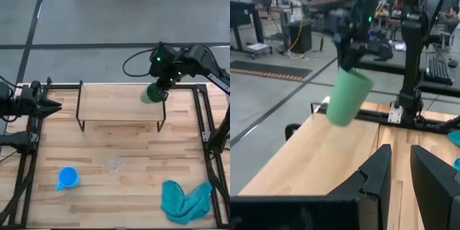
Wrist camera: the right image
how far away is the green cup located at (347, 96) from the camera in this shot
Roughly is fine.
Answer:
Roughly 18 inches from the viewpoint.
Is point (300, 185) nearer than 20 inches to the camera or not? (Y/N)
Answer:
Y
Which is nearer in depth, point (344, 151) or point (450, 67)?
Answer:
Point (344, 151) is closer to the camera.
